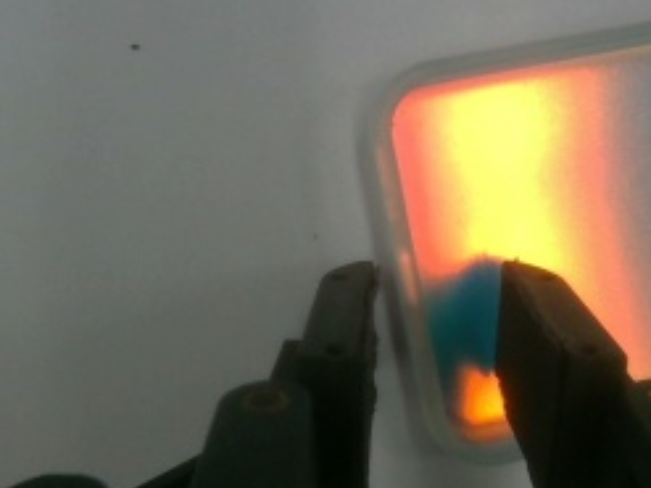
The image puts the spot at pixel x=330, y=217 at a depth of 4.5 in.
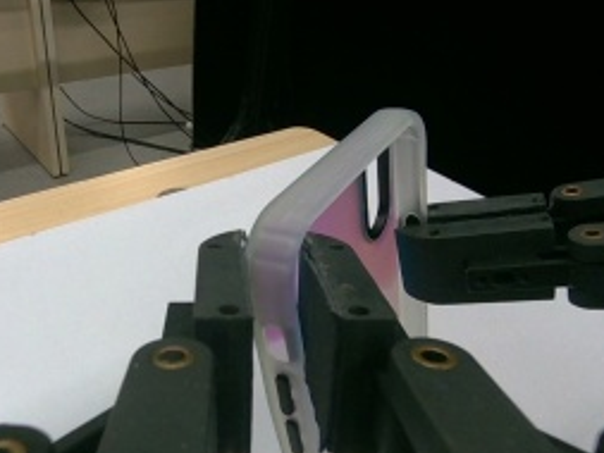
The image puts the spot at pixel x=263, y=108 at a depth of 57.8 in.
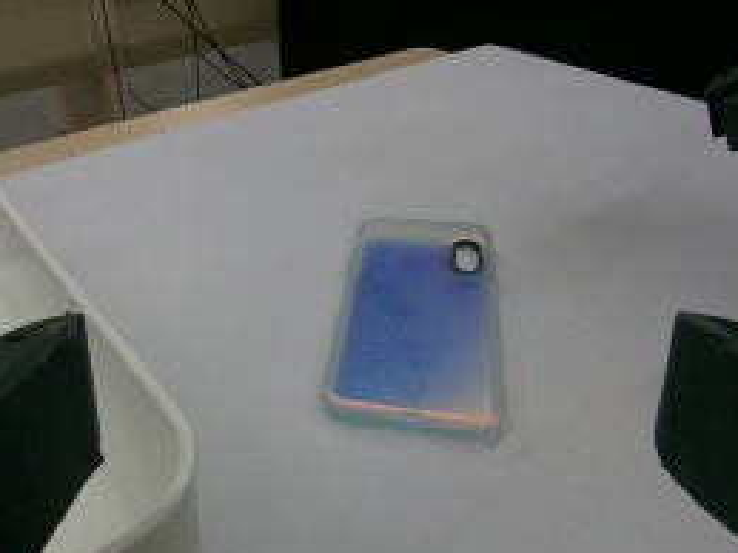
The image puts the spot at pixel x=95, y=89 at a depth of 64.5 in.
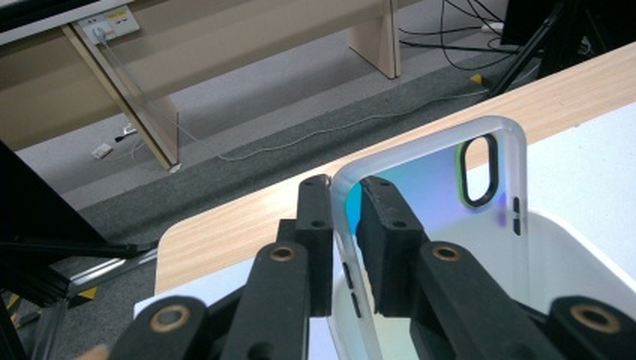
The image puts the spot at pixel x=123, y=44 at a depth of 46.0 in.
